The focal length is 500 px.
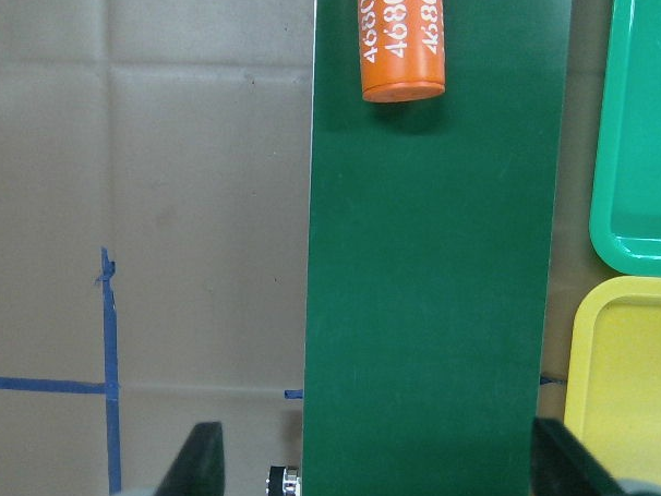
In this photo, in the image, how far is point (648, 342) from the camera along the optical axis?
1.243 feet

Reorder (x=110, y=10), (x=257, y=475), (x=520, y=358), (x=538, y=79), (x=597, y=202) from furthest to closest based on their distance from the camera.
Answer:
(x=257, y=475) → (x=110, y=10) → (x=597, y=202) → (x=520, y=358) → (x=538, y=79)

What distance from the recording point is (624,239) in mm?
369

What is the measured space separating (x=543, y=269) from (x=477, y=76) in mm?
123

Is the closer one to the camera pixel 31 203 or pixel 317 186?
pixel 317 186

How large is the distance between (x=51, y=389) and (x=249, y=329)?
169mm

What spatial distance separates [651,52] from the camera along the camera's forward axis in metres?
0.353

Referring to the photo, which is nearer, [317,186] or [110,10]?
[317,186]

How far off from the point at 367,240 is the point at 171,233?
0.166m

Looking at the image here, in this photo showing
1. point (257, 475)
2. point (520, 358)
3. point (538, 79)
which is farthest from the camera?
point (257, 475)

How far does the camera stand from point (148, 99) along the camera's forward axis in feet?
1.238

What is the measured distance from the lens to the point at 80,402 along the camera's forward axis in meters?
0.410

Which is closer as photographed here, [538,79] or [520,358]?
[538,79]

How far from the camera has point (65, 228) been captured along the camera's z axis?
39.3cm

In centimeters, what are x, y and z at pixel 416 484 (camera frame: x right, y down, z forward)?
(5.6, 15.4, 32.8)

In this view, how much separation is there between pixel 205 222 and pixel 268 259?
0.183 ft

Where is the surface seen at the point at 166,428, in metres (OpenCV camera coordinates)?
(-0.132, 0.146, 0.410)

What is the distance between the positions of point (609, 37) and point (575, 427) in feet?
0.913

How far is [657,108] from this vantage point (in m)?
0.358

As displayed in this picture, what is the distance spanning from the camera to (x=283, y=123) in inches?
14.75

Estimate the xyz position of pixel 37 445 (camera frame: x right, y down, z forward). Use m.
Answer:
(-0.240, 0.162, 0.417)

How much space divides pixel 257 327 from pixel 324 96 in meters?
0.188

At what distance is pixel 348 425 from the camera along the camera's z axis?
1.062 feet
